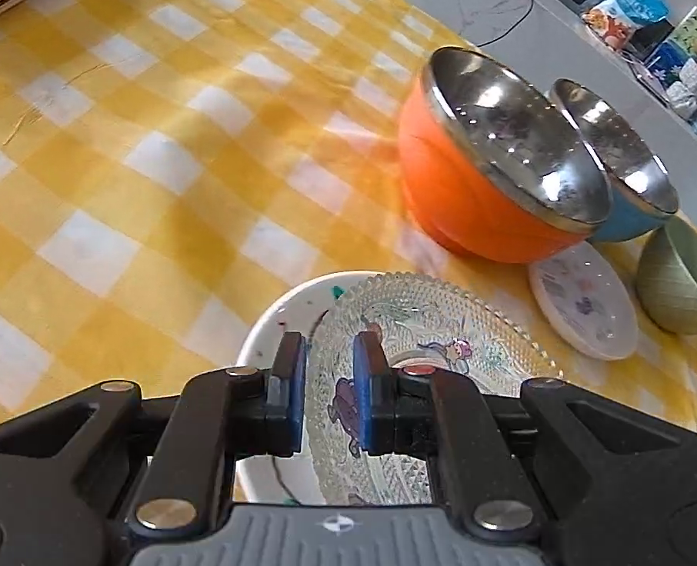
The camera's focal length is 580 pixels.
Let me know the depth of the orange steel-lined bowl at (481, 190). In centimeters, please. Close to 24.0 cm.
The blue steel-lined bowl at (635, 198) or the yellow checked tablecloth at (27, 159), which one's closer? Should be the yellow checked tablecloth.
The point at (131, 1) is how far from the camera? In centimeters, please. That's 28.0 cm.
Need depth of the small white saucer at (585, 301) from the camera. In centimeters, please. It's roughly 33.6 cm from the lens.
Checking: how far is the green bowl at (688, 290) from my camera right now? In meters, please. That's 0.333 m.
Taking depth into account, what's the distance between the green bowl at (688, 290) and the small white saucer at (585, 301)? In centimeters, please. 7.9 cm or so.
